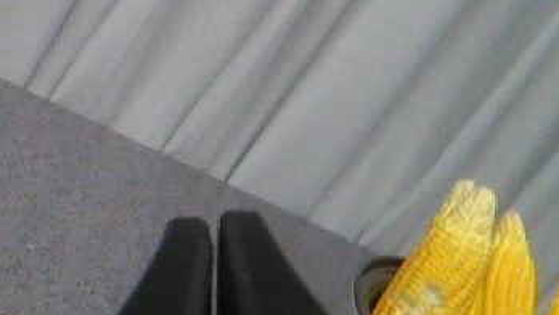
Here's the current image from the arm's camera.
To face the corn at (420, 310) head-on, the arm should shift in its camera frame down.
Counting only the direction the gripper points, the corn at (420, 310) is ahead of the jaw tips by 27.5cm.
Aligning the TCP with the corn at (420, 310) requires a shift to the right.
